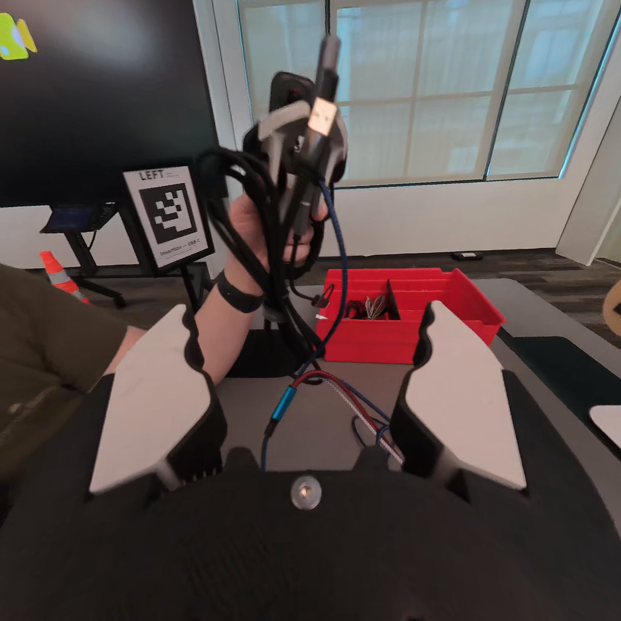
How far from the camera would you say the grey table near (322, 443) is? A rough figure will do. Answer in a sentence.
=> The estimated depth of the grey table near (322, 443) from the camera is 14 inches.
I wonder if the red bin near (463, 302) is further away from the camera than the hub near (321, 101). Answer yes or no.
=> yes
which is nearer, the point at (37, 163) or the blue USB-C plug near (282, 403)
Answer in a sentence.
=> Between the point at (37, 163) and the blue USB-C plug near (282, 403), the one more in the foreground is the blue USB-C plug near (282, 403).
Determine whether the point at (576, 390) is positioned farther from the camera than the point at (320, 125). Answer yes or no.
=> yes
